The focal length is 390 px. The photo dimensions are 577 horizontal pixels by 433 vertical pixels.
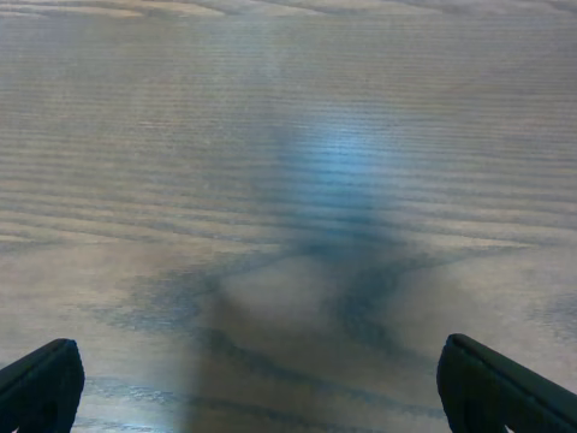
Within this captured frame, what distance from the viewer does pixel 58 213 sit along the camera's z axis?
212 mm

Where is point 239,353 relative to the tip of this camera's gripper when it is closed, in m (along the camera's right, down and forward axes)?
(-0.014, 0.032, 0.093)

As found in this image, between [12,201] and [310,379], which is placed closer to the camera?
[310,379]

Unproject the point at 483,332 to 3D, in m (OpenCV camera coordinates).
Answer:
(0.094, 0.057, 0.198)

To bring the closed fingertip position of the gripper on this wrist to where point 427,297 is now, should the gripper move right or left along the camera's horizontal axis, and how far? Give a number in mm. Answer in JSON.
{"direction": "right", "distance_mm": 79}

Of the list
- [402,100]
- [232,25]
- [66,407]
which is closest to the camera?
[66,407]

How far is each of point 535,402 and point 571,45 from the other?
305 mm

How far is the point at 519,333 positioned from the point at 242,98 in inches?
7.98

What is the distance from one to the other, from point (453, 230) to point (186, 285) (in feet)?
0.48

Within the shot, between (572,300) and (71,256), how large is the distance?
26.1 cm

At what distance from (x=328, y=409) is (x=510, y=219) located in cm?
14.2

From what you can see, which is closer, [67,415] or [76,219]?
[67,415]

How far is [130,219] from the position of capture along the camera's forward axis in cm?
21.3

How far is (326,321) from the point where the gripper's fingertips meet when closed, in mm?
107

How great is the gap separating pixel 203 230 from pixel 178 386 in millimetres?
80

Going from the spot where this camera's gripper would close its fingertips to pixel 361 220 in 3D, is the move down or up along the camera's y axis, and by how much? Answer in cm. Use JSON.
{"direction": "up", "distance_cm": 3.2}

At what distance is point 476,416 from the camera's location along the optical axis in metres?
0.07

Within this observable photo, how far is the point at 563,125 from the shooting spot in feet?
0.83

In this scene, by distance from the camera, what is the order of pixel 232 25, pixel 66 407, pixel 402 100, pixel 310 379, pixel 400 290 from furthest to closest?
pixel 232 25, pixel 402 100, pixel 400 290, pixel 310 379, pixel 66 407

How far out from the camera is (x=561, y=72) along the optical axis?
27.2 cm

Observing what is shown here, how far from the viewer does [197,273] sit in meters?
0.20

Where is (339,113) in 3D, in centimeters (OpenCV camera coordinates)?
(3.1, -6.5, 25.1)

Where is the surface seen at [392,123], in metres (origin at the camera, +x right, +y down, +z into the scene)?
(0.064, -0.058, 0.249)

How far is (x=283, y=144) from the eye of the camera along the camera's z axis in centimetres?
23.8

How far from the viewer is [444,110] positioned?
0.26m

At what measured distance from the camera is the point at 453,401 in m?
0.08
